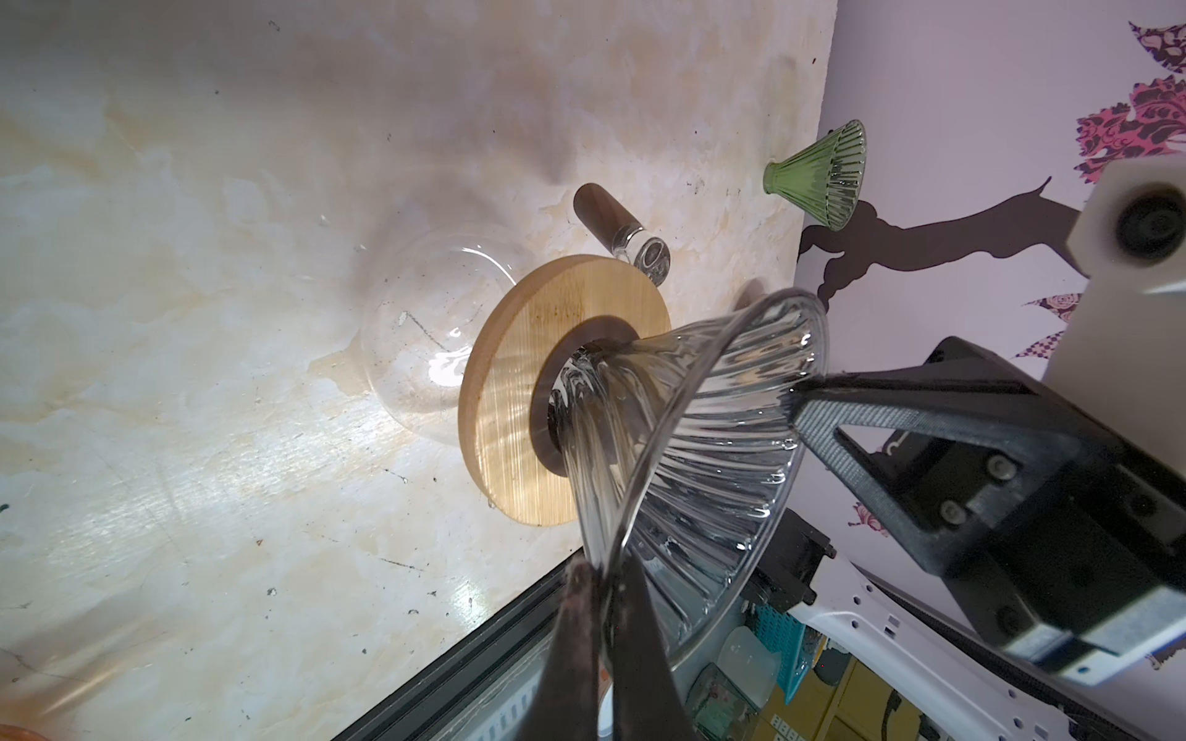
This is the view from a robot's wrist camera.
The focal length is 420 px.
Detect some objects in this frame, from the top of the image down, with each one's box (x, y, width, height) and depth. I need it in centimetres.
green glass coffee dripper: [763, 120, 103, 110]; 38.7 cm
round wooden dripper stand: [458, 255, 213, 270]; 13.9 cm

